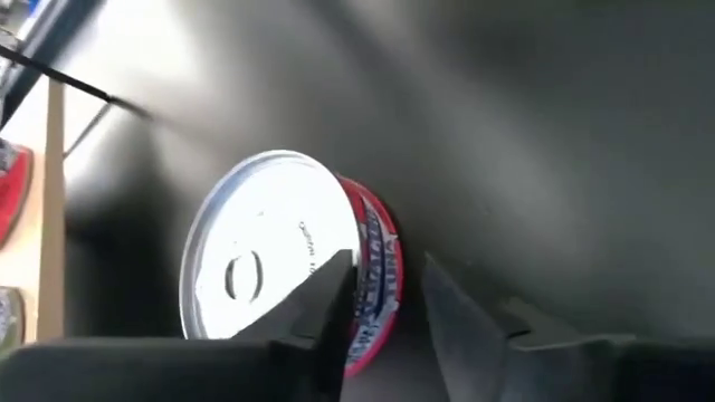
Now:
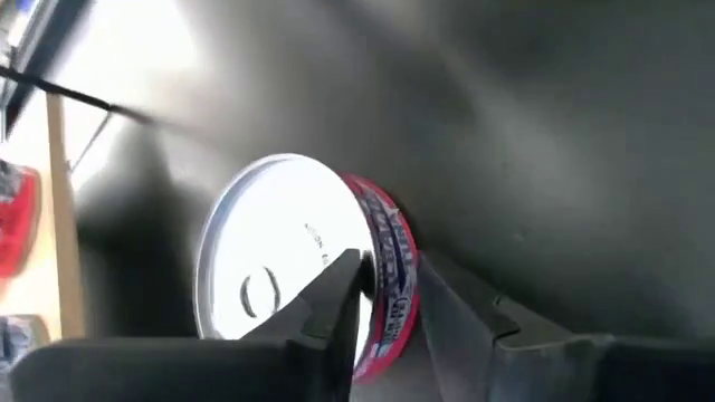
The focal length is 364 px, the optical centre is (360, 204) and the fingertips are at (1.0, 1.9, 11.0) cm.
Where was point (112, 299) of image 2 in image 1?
[94, 288]
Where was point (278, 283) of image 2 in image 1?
[262, 268]
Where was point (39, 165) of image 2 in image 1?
[34, 147]
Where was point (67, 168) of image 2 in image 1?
[62, 154]
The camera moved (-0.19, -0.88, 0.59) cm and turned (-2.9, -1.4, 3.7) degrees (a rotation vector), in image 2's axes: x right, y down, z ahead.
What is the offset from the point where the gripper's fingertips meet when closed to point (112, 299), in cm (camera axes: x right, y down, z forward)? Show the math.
In image 1: (94, 288)
Lens distortion: small
With the camera's turn undone = (94, 288) rotated by (2.9, 1.4, -3.7) degrees = (115, 284)
Parallax in y = 284 - 299 = -15 px
Pixels from centre = 284 - 204 = 80 px
Depth = (focal length * move down - pixels from centre * move ahead) / parallax = (364 * (-0.88) - 80 * 0.59) / (-15) = (-320.32 - 47.2) / (-15) = -367.52 / (-15) = 24.5 cm
Right of the camera ~ -16.9 cm
Down from the camera ~ 6.5 cm
Offset = (right, down, depth) - fingertips = (-16.9, 6.5, 24.5) - (1.0, 1.9, 11.0) = (-17.9, 4.6, 13.5) cm
Between the fingers? no
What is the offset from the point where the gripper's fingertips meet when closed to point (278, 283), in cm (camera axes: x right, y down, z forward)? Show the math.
In image 1: (262, 268)
Lens distortion: small
With the camera's turn undone = (262, 268) rotated by (2.9, 1.4, -3.7) degrees = (276, 255)
Parallax in y = 255 - 283 = -28 px
Pixels from centre = 255 - 204 = 51 px
Depth = (focal length * move down - pixels from centre * move ahead) / parallax = (364 * (-0.88) - 51 * 0.59) / (-28) = (-320.32 - 30.09) / (-28) = -350.41 / (-28) = 12.5 cm
Right of the camera = (x - centre x) * depth / focal length = (278 - 360) * 12.5 / 364 = -2.8 cm
Down from the camera = (y - centre y) * depth / focal length = (283 - 204) * 12.5 / 364 = 2.7 cm
Offset = (right, down, depth) - fingertips = (-2.8, 2.7, 12.5) - (1.0, 1.9, 11.0) = (-3.8, 0.8, 1.5) cm
Between the fingers? maybe
